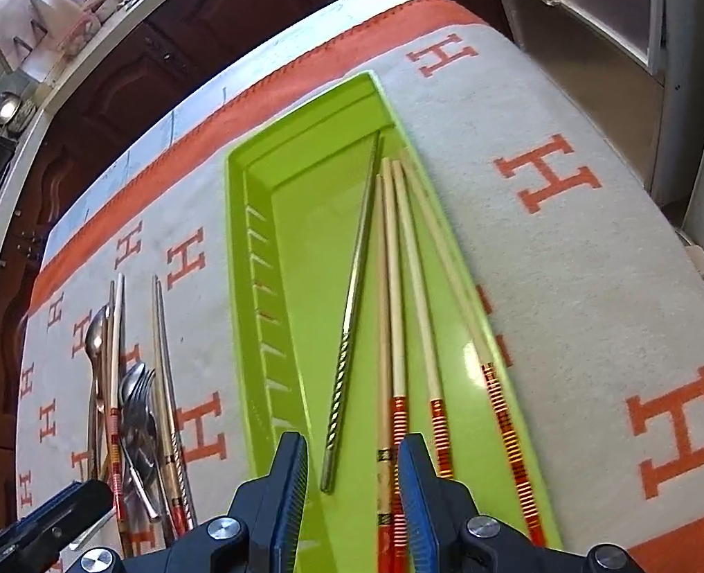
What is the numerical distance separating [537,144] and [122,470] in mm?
355

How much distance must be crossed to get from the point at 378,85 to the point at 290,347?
6.53 inches

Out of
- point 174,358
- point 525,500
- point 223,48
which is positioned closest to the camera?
point 525,500

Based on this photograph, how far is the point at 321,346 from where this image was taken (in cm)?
23.5

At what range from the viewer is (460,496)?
0.09 m

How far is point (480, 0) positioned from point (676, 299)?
105.8 centimetres

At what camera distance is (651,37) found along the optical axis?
0.39 metres

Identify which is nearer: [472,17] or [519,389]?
[519,389]

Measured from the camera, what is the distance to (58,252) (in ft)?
1.71

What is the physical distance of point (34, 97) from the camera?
2.932ft

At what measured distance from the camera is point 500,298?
0.20 metres

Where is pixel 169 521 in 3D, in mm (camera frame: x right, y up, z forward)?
(-124, -154, 234)

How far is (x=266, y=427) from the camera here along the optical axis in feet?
0.63

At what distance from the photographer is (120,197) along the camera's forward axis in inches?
18.35

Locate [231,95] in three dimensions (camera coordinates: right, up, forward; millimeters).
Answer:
(-135, 222, 439)

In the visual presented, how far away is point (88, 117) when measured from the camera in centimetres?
88.7

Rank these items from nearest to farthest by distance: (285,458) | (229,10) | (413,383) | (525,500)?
(285,458) → (525,500) → (413,383) → (229,10)

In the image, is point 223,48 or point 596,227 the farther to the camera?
point 223,48

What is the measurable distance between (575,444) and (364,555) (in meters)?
0.11

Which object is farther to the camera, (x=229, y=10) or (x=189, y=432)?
(x=229, y=10)

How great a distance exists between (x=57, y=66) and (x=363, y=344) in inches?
54.32

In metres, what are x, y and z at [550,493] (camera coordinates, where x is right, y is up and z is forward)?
(0.085, -0.085, 0.151)

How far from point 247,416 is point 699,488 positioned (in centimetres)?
20.8
